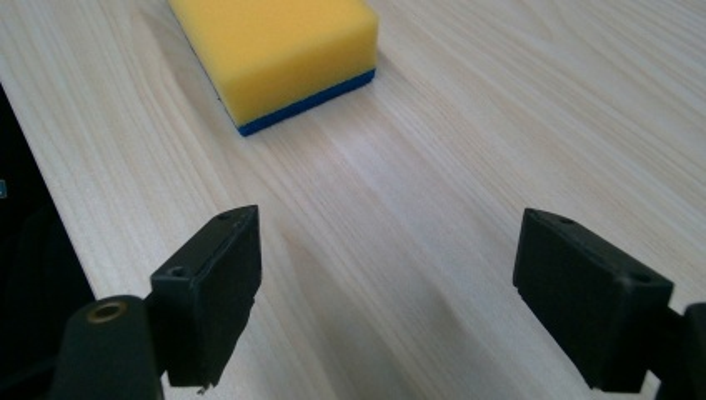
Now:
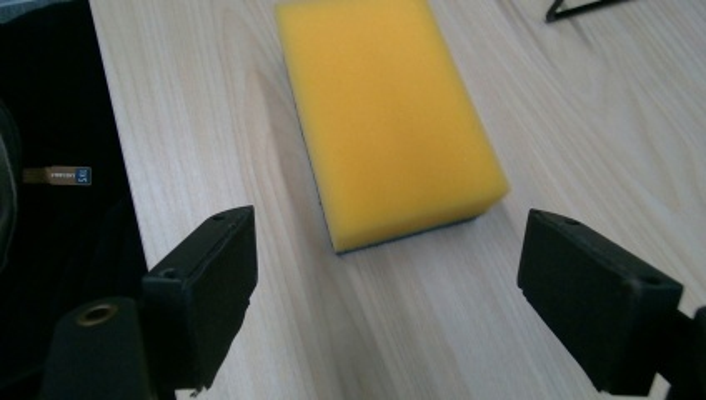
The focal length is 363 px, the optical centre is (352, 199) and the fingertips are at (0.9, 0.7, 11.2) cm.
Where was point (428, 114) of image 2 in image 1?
out of view
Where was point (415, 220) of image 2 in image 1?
[302, 61]
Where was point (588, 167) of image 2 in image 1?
[466, 23]
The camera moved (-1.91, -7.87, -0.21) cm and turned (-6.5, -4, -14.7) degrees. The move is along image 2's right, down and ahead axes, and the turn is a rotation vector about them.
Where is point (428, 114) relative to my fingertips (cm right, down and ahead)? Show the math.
Match in image 1: out of view, so can't triangulate
Estimated depth ≈ 14.5 cm
Right of the camera = (x − centre x) × depth / focal length = (428 − 352) × 14.5 / 363 = 3.0 cm
Down from the camera = (y − centre y) × depth / focal length = (114 − 199) × 14.5 / 363 = -3.4 cm
Offset = (right, down, depth) − fingertips = (3.0, -3.4, 14.5) − (0.9, 0.7, 11.2) = (2.1, -4.1, 3.3) cm
If I closed now, would that point be between the fingertips? no
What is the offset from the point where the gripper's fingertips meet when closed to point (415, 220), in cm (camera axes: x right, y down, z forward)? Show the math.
Match in image 1: (302, 61)
Lens distortion: small
Corrected for the turn = (302, 61) rotated by (6.5, 4, 14.7) degrees = (369, 7)
Parallax in y = 7 − 220 = -213 px
Pixels from centre = 7 − 199 = -192 px
Depth = (focal length × move down − pixels from centre × move ahead) / parallax = (363 × (-7.87) − (-192) × (-0.21)) / (-213) = (-2856.81 − 40.32) / (-213) = -2897.13 / (-213) = 13.6 cm
Right of the camera = (x − centre x) × depth / focal length = (415 − 352) × 13.6 / 363 = 2.4 cm
Down from the camera = (y − centre y) × depth / focal length = (220 − 199) × 13.6 / 363 = 0.8 cm
Offset = (right, down, depth) − fingertips = (2.4, 0.8, 13.6) − (0.9, 0.7, 11.2) = (1.5, 0.1, 2.4) cm
If I closed now, would that point be between the fingertips? no
